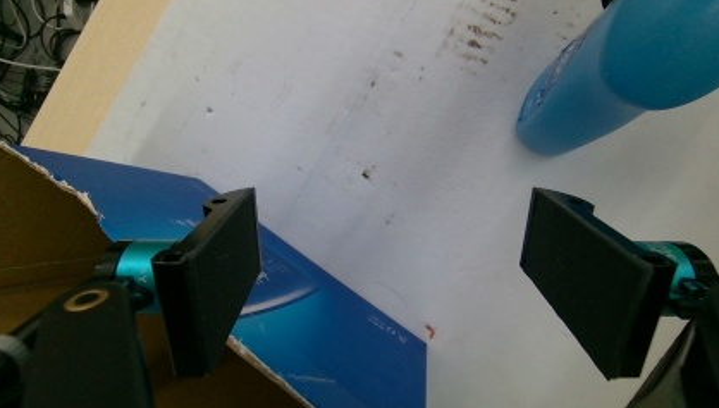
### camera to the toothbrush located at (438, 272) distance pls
I can't see the toothbrush here.

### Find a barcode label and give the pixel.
This photo doesn't show any barcode label.

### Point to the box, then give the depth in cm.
(322, 324), 21.6 centimetres

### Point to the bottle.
(614, 74)

